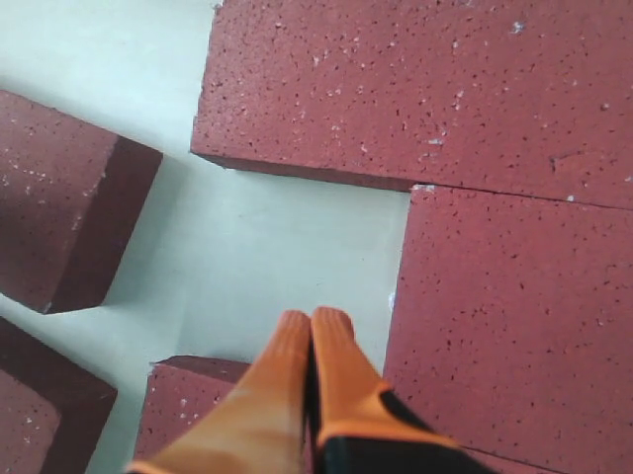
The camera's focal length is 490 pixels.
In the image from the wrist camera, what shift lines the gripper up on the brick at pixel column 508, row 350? Right by 9.0 centimetres / down by 6.4 centimetres
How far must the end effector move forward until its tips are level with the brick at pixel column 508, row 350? 8.7 centimetres
